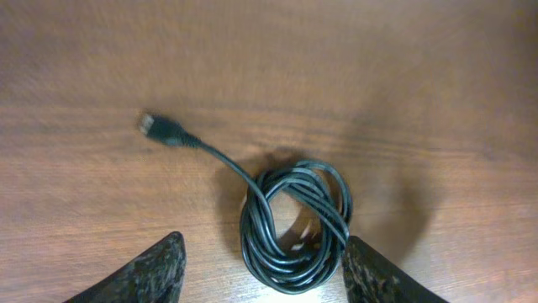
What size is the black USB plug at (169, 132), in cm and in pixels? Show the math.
True size ~ 5.3 cm
Opposite edges: (140, 121), (199, 144)
Size in the image = sqrt((199 - 140)**2 + (144 - 121)**2) = 63 px
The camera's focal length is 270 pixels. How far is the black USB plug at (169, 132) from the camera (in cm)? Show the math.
Depth = focal length * true size / size in the image = 270 * 5.3 / 63 = 22.7 cm
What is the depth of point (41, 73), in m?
0.200
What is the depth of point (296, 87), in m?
0.296
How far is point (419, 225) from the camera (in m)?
0.355
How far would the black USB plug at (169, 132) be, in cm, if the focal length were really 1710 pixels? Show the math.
Depth = focal length * true size / size in the image = 1710 * 5.3 / 63 = 143.9 cm
